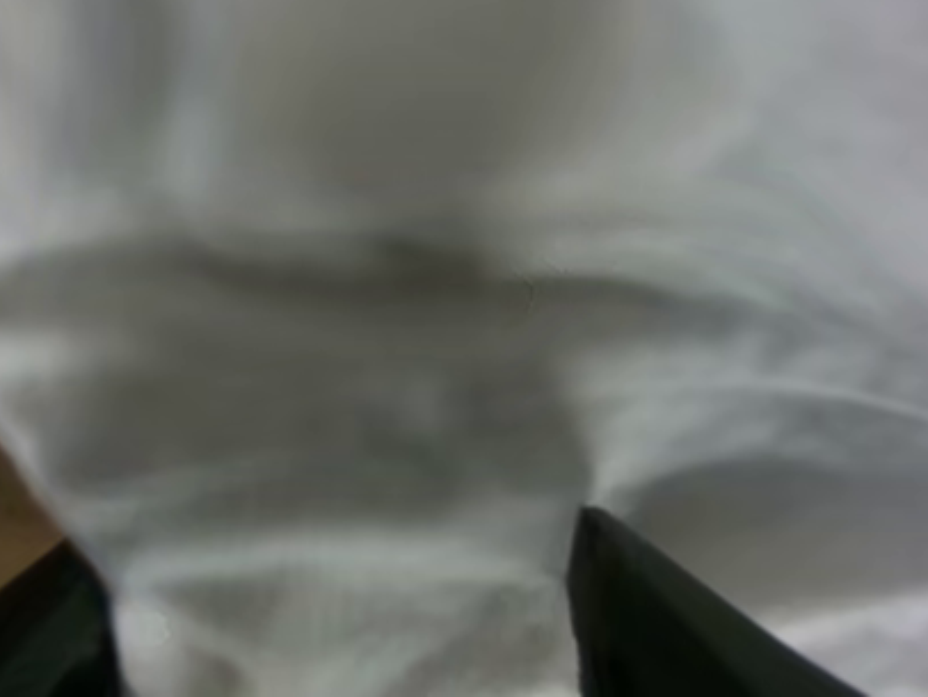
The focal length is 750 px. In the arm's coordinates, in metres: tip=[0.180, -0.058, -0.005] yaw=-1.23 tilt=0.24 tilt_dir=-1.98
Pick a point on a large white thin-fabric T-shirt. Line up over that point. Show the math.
Large white thin-fabric T-shirt: at (508, 197)
Where the gripper would land: (346, 531)
Gap right in the picture ~ 0.018 m
Gap up in the picture ~ 0.047 m
Picture right, in the arm's axes = (cos(yaw), sin(yaw)) = (cos(-1.23), sin(-1.23)) = (0.334, -0.942)
Picture up, in the arm's axes = (-sin(yaw), cos(yaw)) = (0.942, 0.334)
Move = gap right * picture right + gap up * picture up = 0.018 * (0.334, -0.942) + 0.047 * (0.942, 0.334) = (0.050, -0.001) m
Target = tip + move = (0.180, -0.058) + (0.050, -0.001) = (0.230, -0.059) m
Length of the move = sqrt(0.050**2 + (-0.001)**2) = 0.050 m
Lined up before the move (within 0.02 m)? 0.050 >= 0.02, so no
